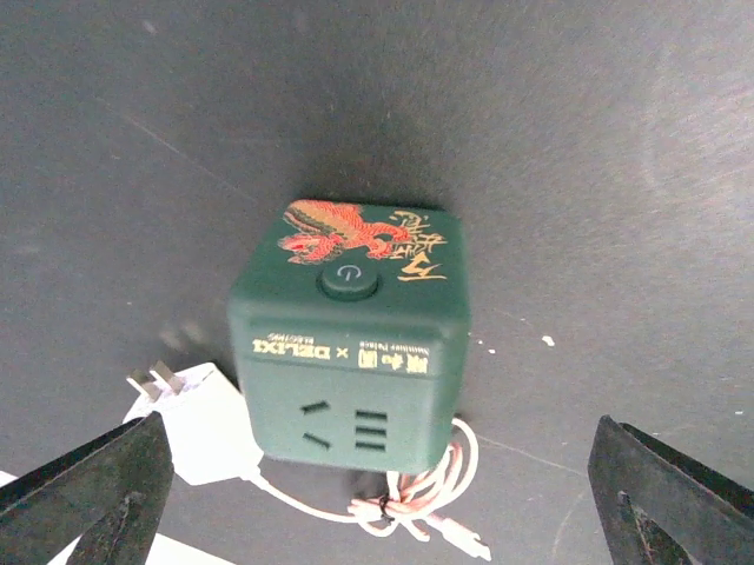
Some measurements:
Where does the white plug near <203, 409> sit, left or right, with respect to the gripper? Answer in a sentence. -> Relative to the gripper, the white plug near <203, 409> is on the left.
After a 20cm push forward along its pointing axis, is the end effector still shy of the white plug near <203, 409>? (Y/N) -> N
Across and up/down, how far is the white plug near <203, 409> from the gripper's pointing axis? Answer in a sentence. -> To line the gripper up with the white plug near <203, 409> in its own frame, it should move 7.1cm left and 5.1cm down.
